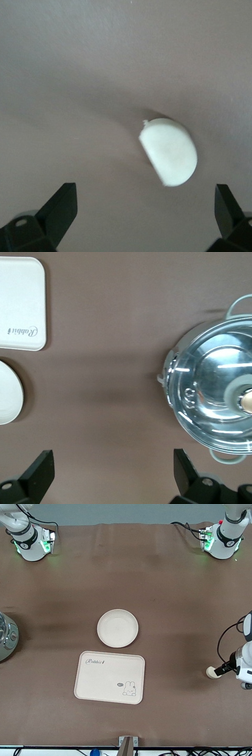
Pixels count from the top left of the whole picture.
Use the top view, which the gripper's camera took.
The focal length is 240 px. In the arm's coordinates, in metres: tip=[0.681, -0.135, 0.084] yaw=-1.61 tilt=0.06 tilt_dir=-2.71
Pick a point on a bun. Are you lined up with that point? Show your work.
Bun: pixel (168, 152)
Where the gripper would land: (148, 155)
Offset right in the picture ≈ 0.021 m
Offset up in the picture ≈ 0.013 m
Picture right, in the arm's axes = (cos(yaw), sin(yaw)) = (cos(-1.61), sin(-1.61)) = (-0.039, -0.999)
Picture up, in the arm's axes = (-sin(yaw), cos(yaw)) = (0.999, -0.039)
Move = offset right × picture right + offset up × picture up = 0.021 × (-0.039, -0.999) + 0.013 × (0.999, -0.039) = (0.012, -0.021) m
New position = tip + move = (0.681, -0.135) + (0.012, -0.021) = (0.693, -0.156) m
Length of the move = √(0.012² + (-0.021)²) = 0.024 m
Lined up (within 0.02 m)? 0.024 ≥ 0.02, so no
